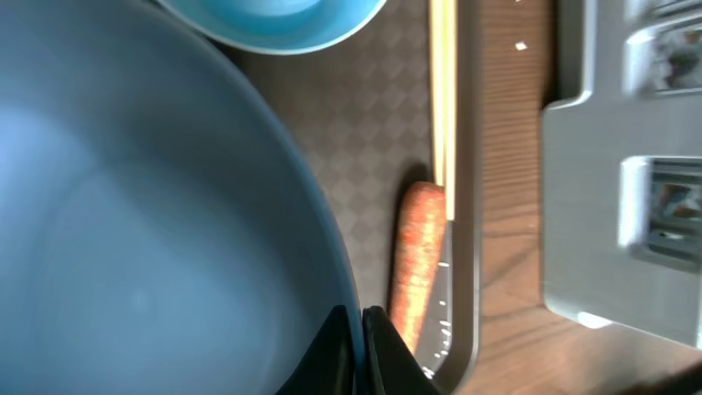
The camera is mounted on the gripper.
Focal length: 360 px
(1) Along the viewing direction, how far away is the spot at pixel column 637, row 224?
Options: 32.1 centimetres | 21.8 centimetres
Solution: 21.8 centimetres
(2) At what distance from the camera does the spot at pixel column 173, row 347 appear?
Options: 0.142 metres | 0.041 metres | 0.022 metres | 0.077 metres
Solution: 0.142 metres
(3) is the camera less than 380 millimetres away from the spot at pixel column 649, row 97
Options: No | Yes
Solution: Yes
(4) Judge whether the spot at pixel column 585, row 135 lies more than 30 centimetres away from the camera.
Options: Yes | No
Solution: No
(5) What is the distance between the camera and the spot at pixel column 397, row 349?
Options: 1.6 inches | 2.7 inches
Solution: 2.7 inches
